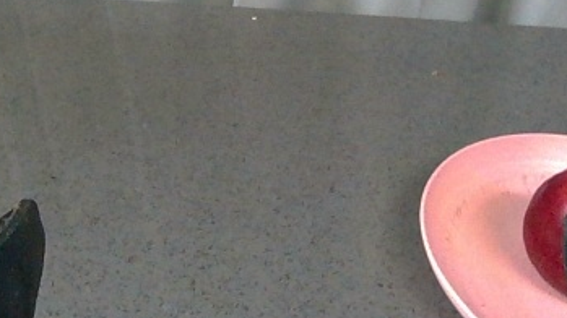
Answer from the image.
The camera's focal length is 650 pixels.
### Forward gap along the gripper's axis between gripper tips and the plate @ (x=478, y=192) (inches)? No need to be exact.
11 inches.

### Which direction and how far sideways to align the fingertips with the plate @ (x=478, y=192) (inches)? No need to be exact.
6 inches right.

